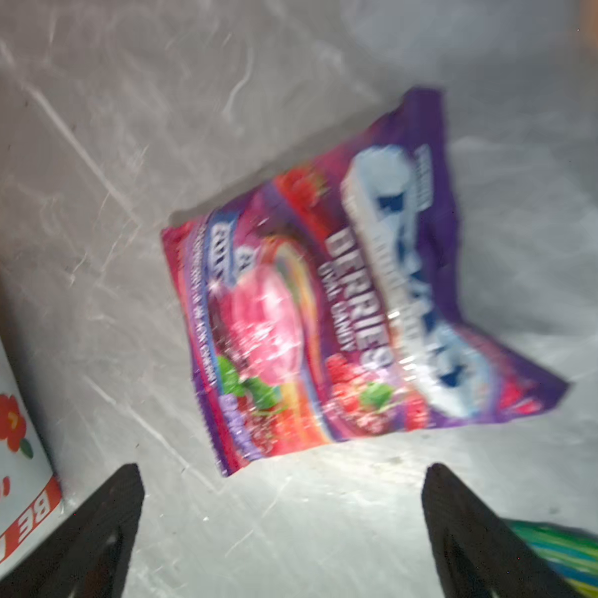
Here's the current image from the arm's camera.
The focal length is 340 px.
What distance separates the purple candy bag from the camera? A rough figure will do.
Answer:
6 inches.
